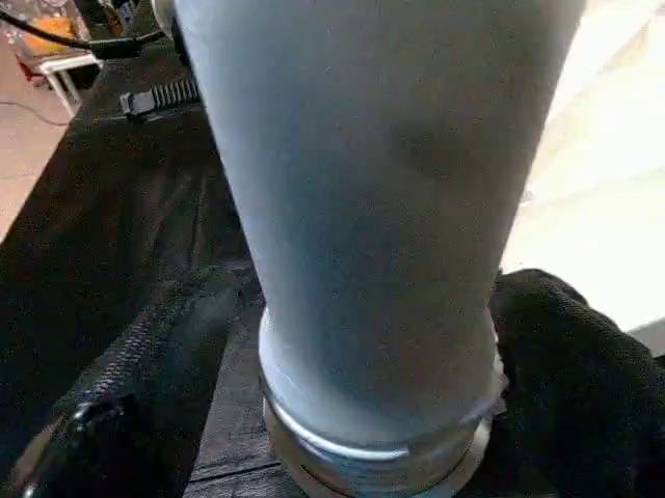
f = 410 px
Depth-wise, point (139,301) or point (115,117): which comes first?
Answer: point (139,301)
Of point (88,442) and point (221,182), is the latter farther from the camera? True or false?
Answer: True
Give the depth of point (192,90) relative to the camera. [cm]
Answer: 30.4
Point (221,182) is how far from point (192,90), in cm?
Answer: 11.4
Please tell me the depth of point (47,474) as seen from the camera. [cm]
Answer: 5.3
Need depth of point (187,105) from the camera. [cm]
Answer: 30.0
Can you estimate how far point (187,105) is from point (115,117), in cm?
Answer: 5.2
